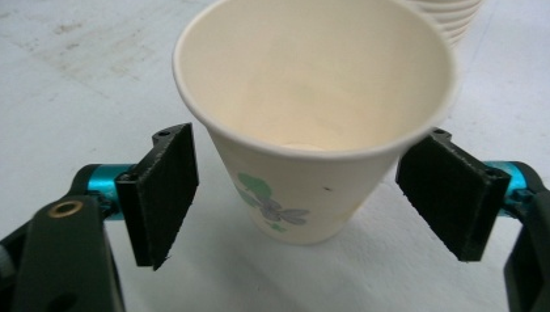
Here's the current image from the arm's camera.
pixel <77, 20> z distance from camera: 24.2 centimeters
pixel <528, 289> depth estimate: 5.9 centimeters
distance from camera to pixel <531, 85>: 17.9 centimeters
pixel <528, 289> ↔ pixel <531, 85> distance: 17.8 centimeters
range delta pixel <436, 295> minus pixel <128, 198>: 4.4 centimeters
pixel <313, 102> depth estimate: 12.6 centimeters
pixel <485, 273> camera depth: 11.6 centimeters
